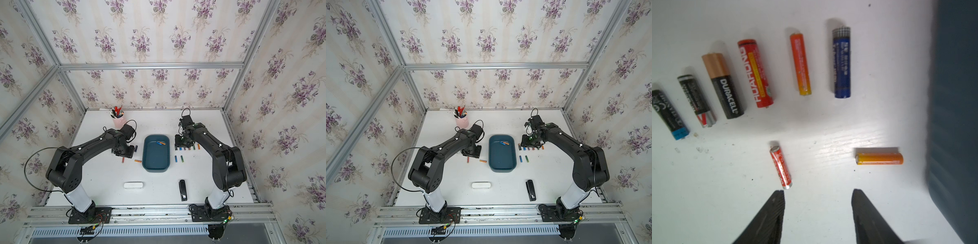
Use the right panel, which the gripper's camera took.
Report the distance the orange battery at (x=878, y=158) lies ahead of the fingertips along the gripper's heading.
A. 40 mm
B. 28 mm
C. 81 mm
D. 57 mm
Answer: A
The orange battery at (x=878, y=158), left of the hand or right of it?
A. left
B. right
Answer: B
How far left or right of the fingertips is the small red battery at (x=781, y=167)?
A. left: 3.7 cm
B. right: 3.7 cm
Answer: A
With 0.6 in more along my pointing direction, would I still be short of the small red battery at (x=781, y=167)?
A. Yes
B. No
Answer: A
